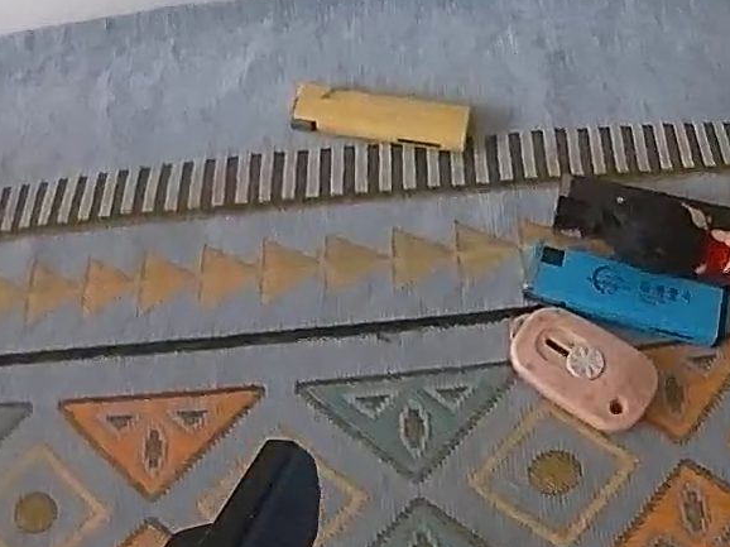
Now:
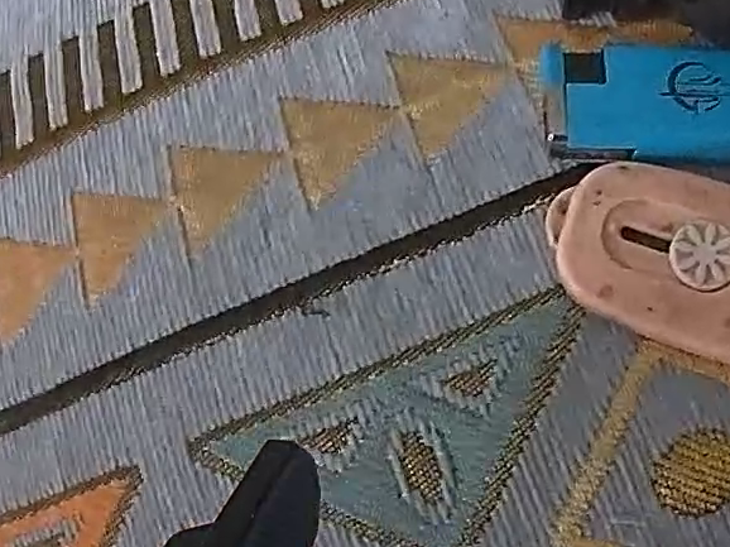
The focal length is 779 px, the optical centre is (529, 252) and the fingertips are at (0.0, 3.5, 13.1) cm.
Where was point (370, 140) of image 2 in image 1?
[435, 264]
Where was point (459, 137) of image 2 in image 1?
[481, 275]
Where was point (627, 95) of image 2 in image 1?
[570, 275]
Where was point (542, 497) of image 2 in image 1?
[470, 459]
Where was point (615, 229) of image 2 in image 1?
[543, 339]
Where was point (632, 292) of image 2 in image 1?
[543, 371]
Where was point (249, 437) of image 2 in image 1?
[334, 389]
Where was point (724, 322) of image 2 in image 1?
[584, 397]
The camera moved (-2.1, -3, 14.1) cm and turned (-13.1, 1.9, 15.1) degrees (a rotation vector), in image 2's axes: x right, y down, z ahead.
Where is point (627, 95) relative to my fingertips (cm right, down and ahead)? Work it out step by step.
Same point in image 1: (570, 275)
Lens distortion: small
Corrected for the turn = (570, 275) rotated by (13.1, -1.9, -15.1) degrees = (526, 89)
Parallax in x = 526 - 627 = -101 px
Pixels from centre = 526 - 529 = -3 px
Depth = (focal length * move right - pixels from centre * move ahead) / parallax = (779 * (-2.1) - (-3) * 14.1) / (-101) = (-1635.9 - (-42.3)) / (-101) = -1593.6 / (-101) = 15.8 cm
Right of the camera = (x - centre x) * depth / focal length = (627 - 529) * 15.8 / 779 = 2.0 cm
Down from the camera = (y - centre y) * depth / focal length = (95 - 252) * 15.8 / 779 = -3.2 cm
Offset = (right, down, depth) - fingertips = (2.0, -3.2, 15.8) - (0.0, 3.5, 13.1) = (2.0, -6.7, 2.7) cm
Between the fingers? no
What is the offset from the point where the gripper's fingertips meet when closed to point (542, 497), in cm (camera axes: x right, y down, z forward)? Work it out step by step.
Same point in image 1: (470, 459)
Lens distortion: small
Corrected for the turn = (470, 459) rotated by (13.1, -1.9, -15.1) degrees = (478, 290)
Parallax in y = 290 - 497 = -207 px
Pixels from centre = 290 - 252 = 38 px
Depth = (focal length * move down - pixels from centre * move ahead) / parallax = (779 * (-3) - 38 * 14.1) / (-207) = (-2337 - 535.8) / (-207) = -2872.8 / (-207) = 13.9 cm
Right of the camera = (x - centre x) * depth / focal length = (542 - 529) * 13.9 / 779 = 0.2 cm
Down from the camera = (y - centre y) * depth / focal length = (497 - 252) * 13.9 / 779 = 4.4 cm
Offset = (right, down, depth) - fingertips = (0.2, 4.4, 13.9) - (0.0, 3.5, 13.1) = (0.2, 0.9, 0.8) cm
Between the fingers? maybe
